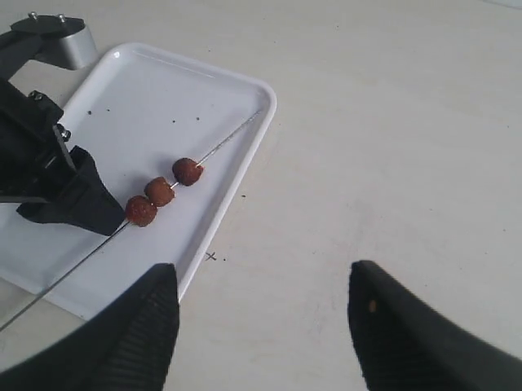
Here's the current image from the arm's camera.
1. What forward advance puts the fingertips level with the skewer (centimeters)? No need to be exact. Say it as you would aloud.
twenty-seven centimetres
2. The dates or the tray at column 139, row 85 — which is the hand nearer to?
the dates
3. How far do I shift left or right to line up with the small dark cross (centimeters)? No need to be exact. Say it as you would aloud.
four centimetres left
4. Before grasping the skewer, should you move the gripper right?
no
